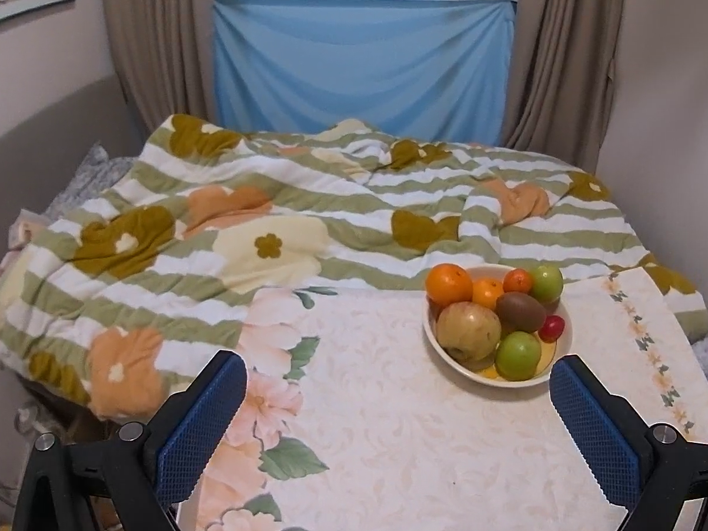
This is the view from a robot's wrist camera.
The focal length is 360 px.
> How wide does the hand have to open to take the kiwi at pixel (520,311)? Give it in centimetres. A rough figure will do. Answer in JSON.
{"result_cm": 4}
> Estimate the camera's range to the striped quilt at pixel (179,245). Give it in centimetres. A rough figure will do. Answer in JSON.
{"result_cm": 83}
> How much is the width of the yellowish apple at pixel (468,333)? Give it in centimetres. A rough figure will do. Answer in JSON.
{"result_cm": 7}
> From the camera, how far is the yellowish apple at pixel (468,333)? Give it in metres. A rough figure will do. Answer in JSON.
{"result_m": 0.37}
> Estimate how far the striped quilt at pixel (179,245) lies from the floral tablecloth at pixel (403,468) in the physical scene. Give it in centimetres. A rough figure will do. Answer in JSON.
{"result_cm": 82}
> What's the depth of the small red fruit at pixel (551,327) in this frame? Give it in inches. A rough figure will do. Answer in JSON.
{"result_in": 17}
